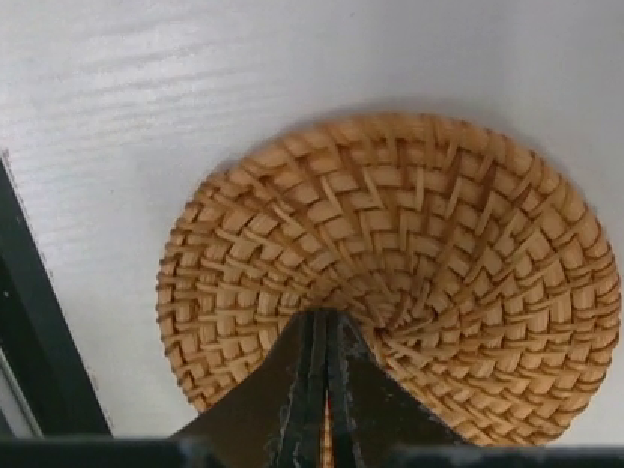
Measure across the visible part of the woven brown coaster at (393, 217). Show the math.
Physical span ≈ 10.2 cm
Edge pixels: (167, 243), (620, 300)
Apparent span = √((620 − 167)² + (300 − 243)²) = 457 px
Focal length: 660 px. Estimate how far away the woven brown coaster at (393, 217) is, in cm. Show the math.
Distance = focal length × physical span / apparent span = 660 × 10.2 / 457 = 14.7 cm
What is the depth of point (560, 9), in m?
0.120
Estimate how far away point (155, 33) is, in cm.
12.5
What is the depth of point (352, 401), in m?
0.091
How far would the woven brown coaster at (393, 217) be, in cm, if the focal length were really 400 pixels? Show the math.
Distance = focal length × physical span / apparent span = 400 × 10.2 / 457 = 8.9 cm
